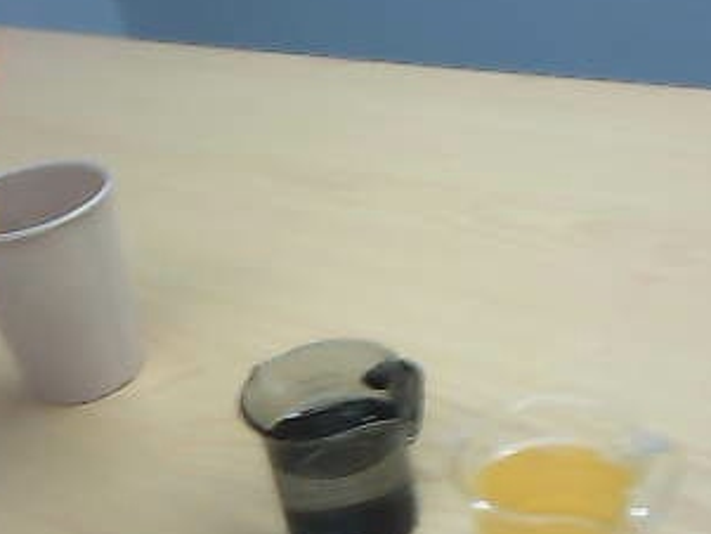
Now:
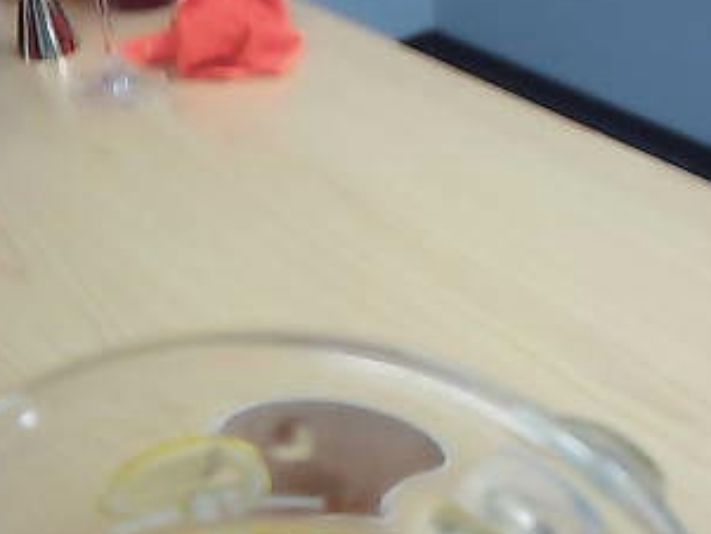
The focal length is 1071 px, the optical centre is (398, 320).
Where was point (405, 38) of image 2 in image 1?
hidden
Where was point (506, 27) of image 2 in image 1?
hidden
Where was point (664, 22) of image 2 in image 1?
[347, 47]
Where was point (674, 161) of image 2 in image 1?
hidden
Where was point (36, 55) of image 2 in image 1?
out of view
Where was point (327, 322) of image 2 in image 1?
hidden
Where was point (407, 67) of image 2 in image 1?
[88, 44]
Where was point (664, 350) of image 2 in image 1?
[328, 151]
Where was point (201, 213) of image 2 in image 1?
out of view
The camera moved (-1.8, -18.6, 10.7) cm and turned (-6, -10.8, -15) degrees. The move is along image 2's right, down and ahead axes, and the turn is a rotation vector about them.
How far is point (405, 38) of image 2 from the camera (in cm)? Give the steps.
In image 1: hidden, so can't triangulate
Estimated depth ≈ 260.4 cm
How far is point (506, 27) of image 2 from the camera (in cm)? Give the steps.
In image 1: hidden, so can't triangulate
Estimated depth ≈ 240.9 cm
